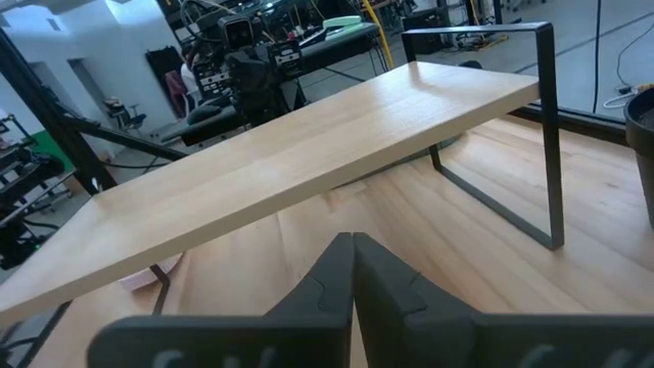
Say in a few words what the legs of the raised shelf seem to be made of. Black metal
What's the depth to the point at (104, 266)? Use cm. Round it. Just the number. 20
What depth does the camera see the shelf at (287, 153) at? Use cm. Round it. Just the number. 26
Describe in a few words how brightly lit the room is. Brightly lit
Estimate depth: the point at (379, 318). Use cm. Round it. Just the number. 8
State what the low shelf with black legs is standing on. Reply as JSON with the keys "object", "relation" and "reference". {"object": "shelf", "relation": "on", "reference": "wooden tabletop"}
